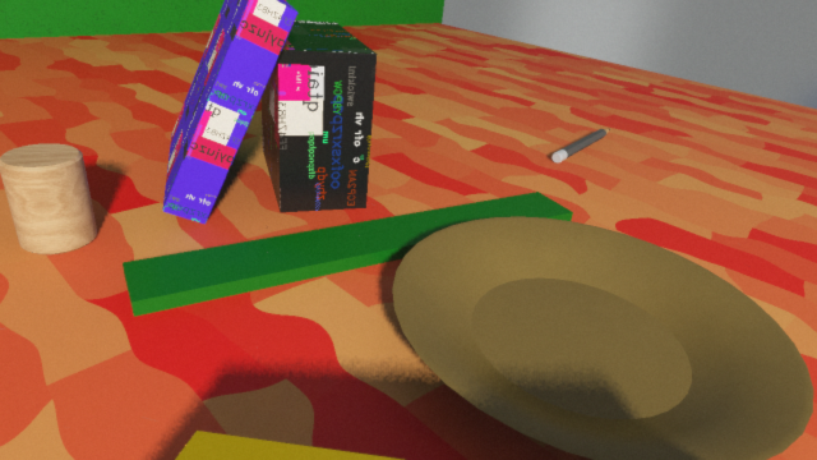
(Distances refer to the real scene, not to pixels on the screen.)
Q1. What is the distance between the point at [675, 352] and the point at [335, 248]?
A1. About 16.7 cm.

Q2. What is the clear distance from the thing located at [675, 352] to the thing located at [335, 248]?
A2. About 1.6 cm.

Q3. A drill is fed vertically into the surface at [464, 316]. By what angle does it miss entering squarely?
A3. About 25°.

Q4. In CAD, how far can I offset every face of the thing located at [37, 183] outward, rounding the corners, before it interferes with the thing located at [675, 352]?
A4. About 15.8 cm.

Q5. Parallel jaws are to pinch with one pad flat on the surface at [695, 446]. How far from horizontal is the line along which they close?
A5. About 62°.

